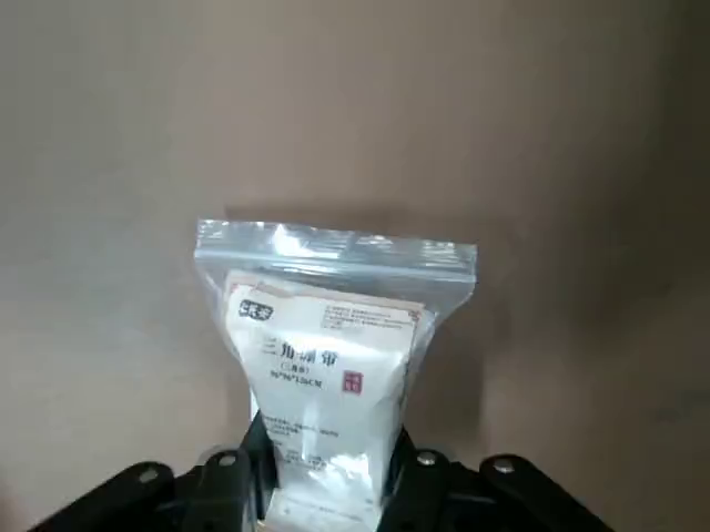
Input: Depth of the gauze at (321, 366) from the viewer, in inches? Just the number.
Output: 4.4
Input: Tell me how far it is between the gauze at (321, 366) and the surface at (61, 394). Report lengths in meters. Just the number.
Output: 0.132
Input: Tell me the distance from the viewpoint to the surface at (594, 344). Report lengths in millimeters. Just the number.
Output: 158
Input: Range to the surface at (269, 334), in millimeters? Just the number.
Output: 116
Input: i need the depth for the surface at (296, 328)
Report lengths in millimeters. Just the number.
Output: 115
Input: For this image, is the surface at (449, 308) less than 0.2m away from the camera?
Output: yes
